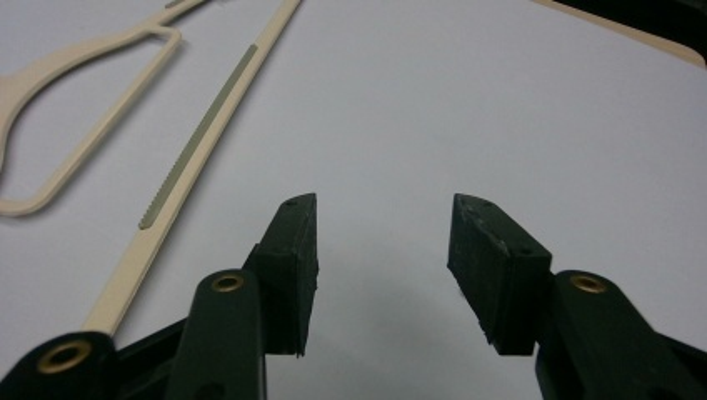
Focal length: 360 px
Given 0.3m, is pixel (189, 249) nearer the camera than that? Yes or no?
Yes
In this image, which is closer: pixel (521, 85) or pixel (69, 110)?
pixel (69, 110)
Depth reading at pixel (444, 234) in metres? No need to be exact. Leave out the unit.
0.18
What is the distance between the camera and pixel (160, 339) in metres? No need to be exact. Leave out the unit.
0.06
